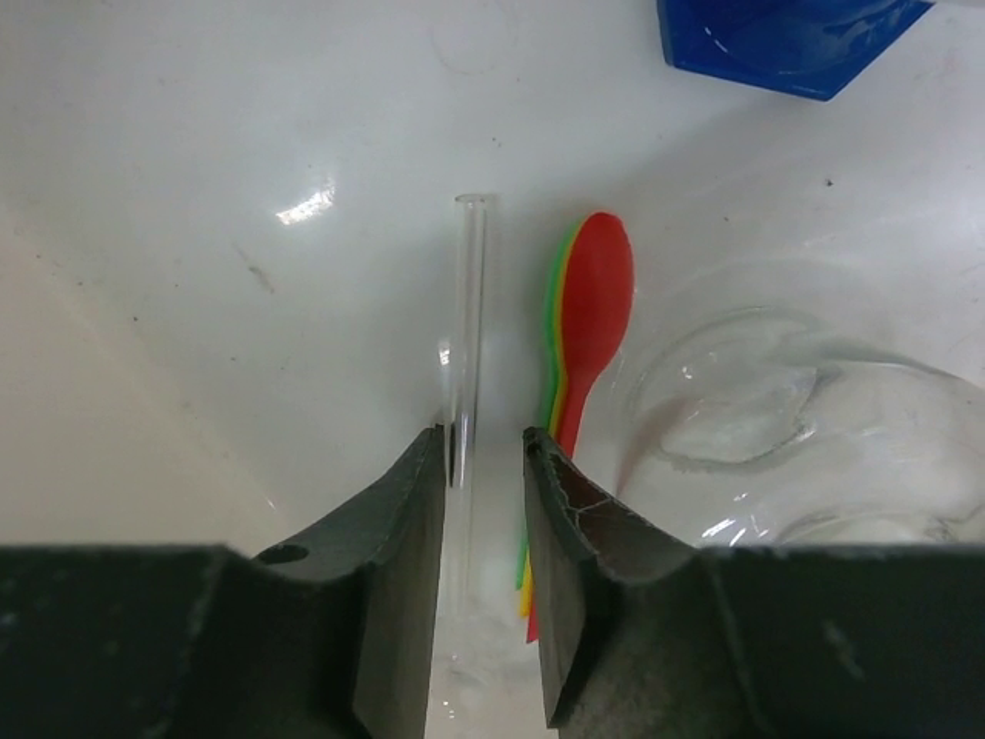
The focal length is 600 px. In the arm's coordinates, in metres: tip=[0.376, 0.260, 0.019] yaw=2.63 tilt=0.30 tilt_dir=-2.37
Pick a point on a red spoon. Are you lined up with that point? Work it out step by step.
Red spoon: at (596, 293)
Where the gripper would land: (483, 428)
Offset right in the picture ≈ 0.023 m
Offset up in the picture ≈ 0.041 m
Picture right, in the arm's axes = (cos(yaw), sin(yaw)) = (cos(2.63), sin(2.63)) = (-0.872, 0.490)
Picture up, in the arm's axes = (-sin(yaw), cos(yaw)) = (-0.490, -0.872)
Move = offset right × picture right + offset up × picture up = 0.023 × (-0.872, 0.490) + 0.041 × (-0.490, -0.872) = (-0.040, -0.024) m
New position = tip + move = (0.376, 0.260) + (-0.040, -0.024) = (0.336, 0.236) m
Length of the move = √((-0.040)² + (-0.024)²) = 0.047 m
Lined up (within 0.02 m)? 0.047 ≥ 0.02, so no
